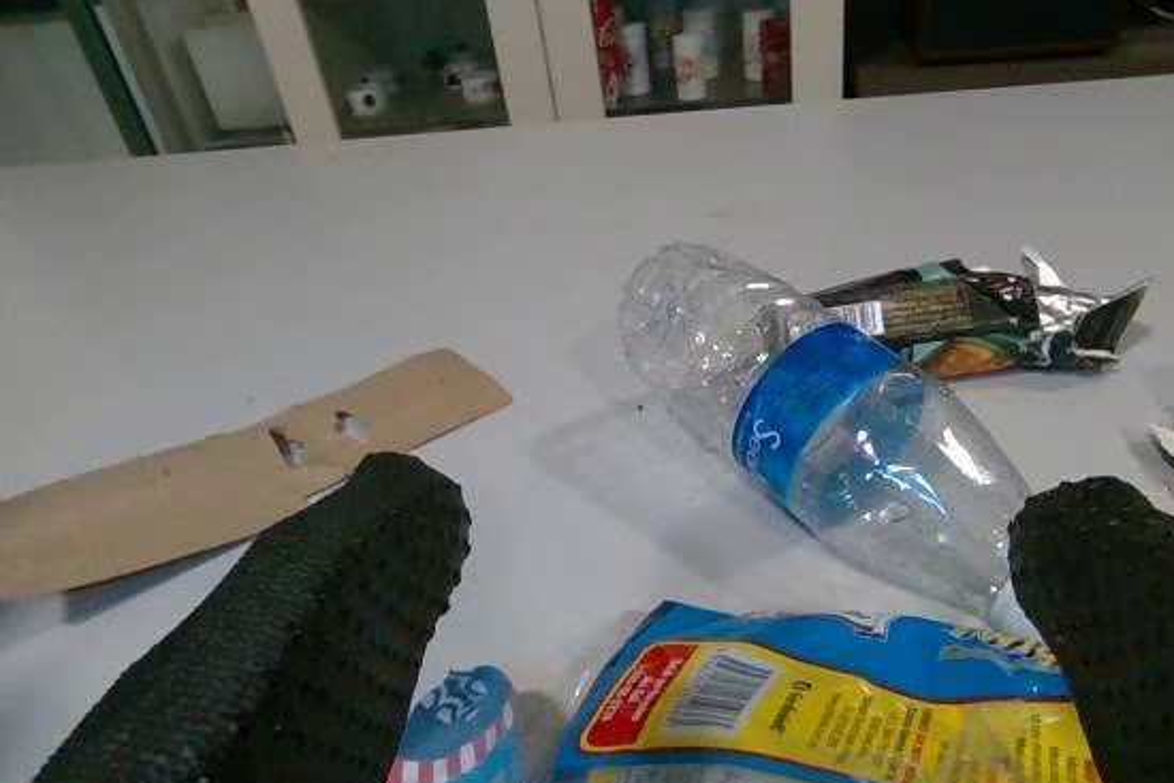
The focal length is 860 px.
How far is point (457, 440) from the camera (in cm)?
28.7
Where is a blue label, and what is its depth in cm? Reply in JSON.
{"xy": [833, 363], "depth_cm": 21.4}
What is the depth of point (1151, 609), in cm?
7.7
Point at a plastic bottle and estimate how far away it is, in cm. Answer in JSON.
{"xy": [861, 440], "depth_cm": 21.1}
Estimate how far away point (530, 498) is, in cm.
25.9
